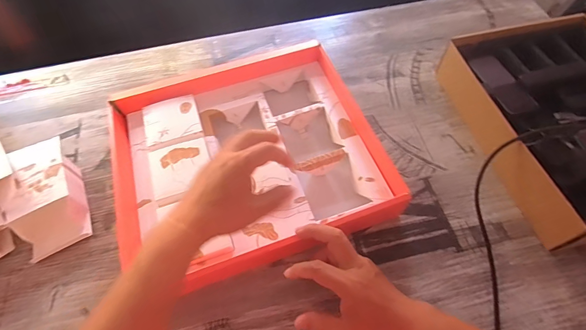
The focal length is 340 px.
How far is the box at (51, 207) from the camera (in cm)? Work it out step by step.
Opposite edges: (23, 147), (58, 251)
True size ≈ 16.6 cm
Size in the image = sqrt((58 - 23)^2 + (251 - 147)^2) = 110 px
Distance from the camera = focal length * true size / size in the image = 340 * 16.6 / 110 = 51.3 cm
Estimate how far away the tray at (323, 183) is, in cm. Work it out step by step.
Opposite edges: (121, 268), (397, 169)
True size ≈ 46.3 cm
Size in the image = sqrt((397 - 121)^2 + (268 - 169)^2) = 293 px
Distance from the camera = focal length * true size / size in the image = 340 * 46.3 / 293 = 53.7 cm
